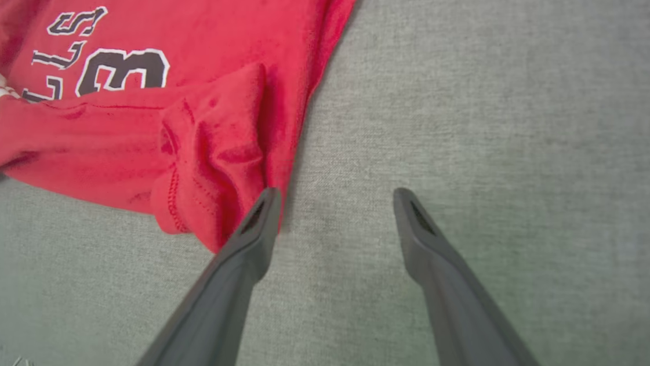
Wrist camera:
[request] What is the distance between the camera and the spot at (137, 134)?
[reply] 16.5 centimeters
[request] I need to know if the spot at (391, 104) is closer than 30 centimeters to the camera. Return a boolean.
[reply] true
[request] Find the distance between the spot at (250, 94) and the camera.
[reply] 13.0 centimeters
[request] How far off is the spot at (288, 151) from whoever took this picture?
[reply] 14.0 centimeters
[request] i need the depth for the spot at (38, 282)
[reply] 19.2 centimeters
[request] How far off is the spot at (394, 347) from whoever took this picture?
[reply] 12.0 centimeters
